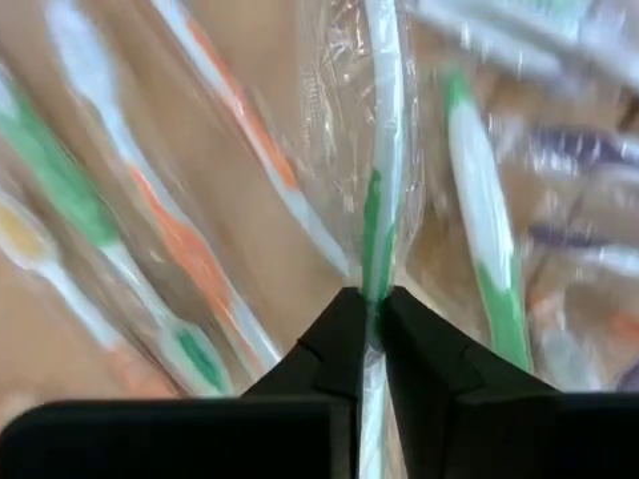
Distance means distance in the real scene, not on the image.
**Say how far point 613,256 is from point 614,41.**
Around 68 mm, point to point.

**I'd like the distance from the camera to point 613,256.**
Close to 140 mm.

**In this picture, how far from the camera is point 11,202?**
It's about 149 mm away.

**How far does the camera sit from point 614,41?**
Around 129 mm.

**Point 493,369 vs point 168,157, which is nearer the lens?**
Point 493,369 is the nearer one.

